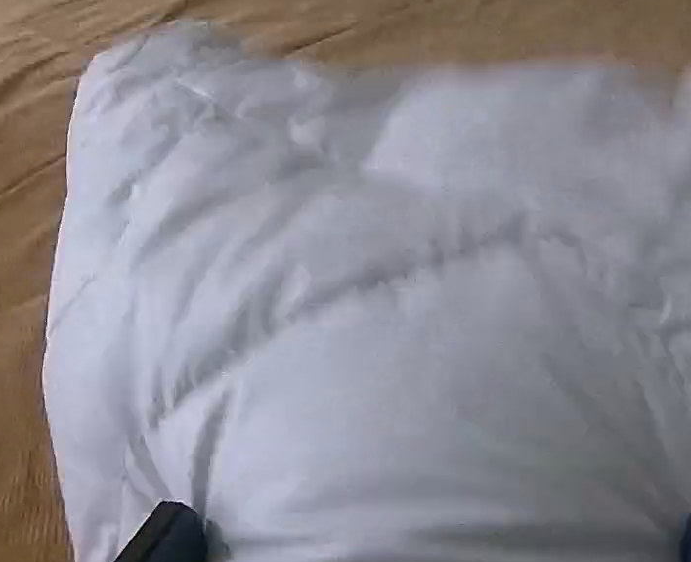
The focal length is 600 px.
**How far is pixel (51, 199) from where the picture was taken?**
Close to 27.6 cm.

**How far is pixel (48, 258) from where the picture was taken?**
Close to 24.8 cm.

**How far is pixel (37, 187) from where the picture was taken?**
Close to 28.4 cm.

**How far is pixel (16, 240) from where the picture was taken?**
Close to 25.5 cm.

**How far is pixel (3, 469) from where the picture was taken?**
Close to 17.5 cm.

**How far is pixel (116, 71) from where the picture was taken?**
Close to 22.0 cm.

